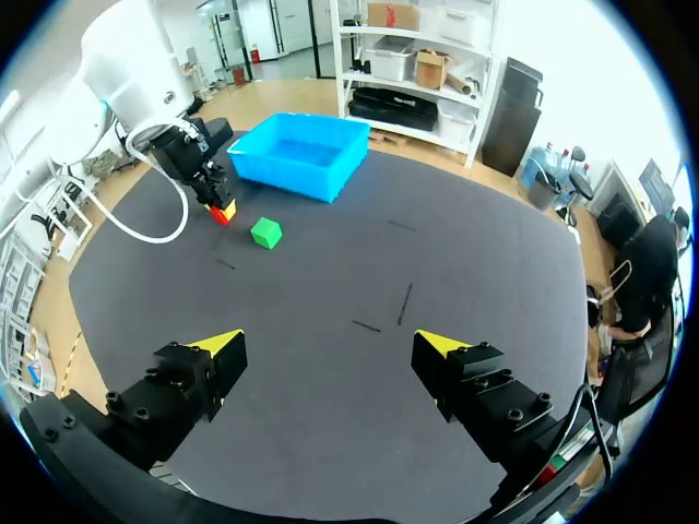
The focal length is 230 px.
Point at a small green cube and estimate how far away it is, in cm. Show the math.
Pixel: (265, 231)
Opposite edges: (256, 224), (278, 241)
Size in the image = √((278 - 256)² + (241 - 224)²) = 28 px
Actual size ≈ 4.1 cm
Depth = focal length · actual size / size in the image = 230 · 4.1 / 28 = 33.7 cm
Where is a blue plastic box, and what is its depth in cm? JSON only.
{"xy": [307, 155], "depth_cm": 45.0}
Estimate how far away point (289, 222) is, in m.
0.359
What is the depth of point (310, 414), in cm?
21.1
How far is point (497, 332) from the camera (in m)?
0.241
